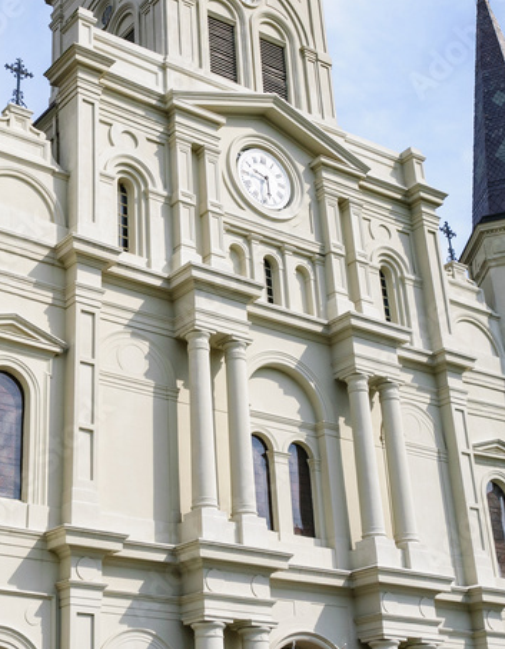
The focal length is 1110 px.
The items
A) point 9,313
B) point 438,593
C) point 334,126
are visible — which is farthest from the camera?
point 334,126

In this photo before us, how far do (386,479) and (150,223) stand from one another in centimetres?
786

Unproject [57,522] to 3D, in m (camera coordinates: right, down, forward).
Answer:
(-3.47, 3.52, 19.58)

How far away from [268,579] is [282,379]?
5173mm

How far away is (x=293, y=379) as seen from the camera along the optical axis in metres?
25.1

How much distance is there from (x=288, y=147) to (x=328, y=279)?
3.63 metres

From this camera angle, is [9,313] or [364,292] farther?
[364,292]

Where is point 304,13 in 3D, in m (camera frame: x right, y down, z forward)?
(1.43, -8.68, 30.81)

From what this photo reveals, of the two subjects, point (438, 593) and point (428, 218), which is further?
point (428, 218)

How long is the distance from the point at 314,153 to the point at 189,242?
5611 millimetres

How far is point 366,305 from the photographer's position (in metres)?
27.0

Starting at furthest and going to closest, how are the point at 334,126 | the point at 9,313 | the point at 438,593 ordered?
the point at 334,126, the point at 438,593, the point at 9,313

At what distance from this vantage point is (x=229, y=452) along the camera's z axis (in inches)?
884

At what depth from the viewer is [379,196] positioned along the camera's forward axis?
29251mm

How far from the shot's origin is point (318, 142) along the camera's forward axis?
2781cm

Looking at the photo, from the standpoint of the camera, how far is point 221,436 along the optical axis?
22656 mm

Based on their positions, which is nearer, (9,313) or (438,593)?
(9,313)

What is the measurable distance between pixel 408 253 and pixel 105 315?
1003 centimetres

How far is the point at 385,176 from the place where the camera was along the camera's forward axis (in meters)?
29.6

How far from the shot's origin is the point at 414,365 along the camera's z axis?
90.3ft

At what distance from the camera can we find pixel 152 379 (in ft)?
73.3

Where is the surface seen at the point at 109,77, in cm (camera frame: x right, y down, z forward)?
(-317, -548, 2425)

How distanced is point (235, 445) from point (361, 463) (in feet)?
11.9
